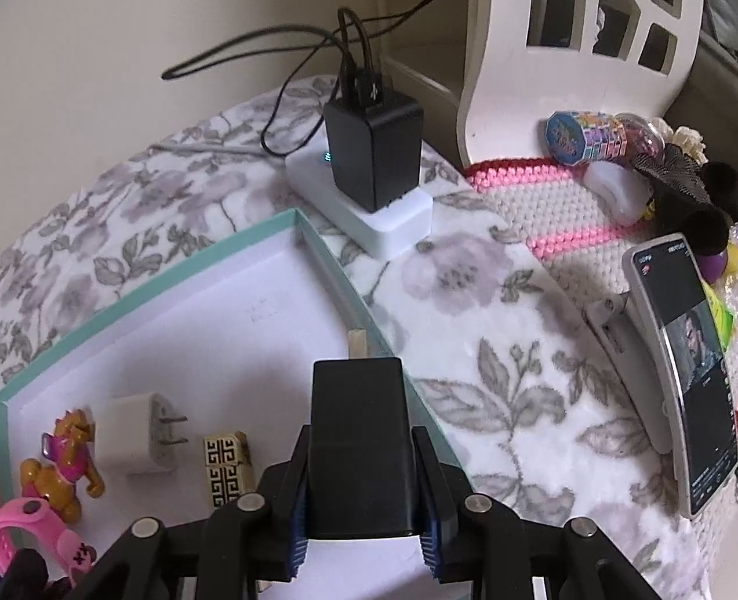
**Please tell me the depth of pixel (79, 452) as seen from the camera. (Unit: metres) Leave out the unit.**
0.145

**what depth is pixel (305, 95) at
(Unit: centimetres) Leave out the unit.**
37.6

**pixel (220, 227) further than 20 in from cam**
No

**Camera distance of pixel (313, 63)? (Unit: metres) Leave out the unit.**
0.411

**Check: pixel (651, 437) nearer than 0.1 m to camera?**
No

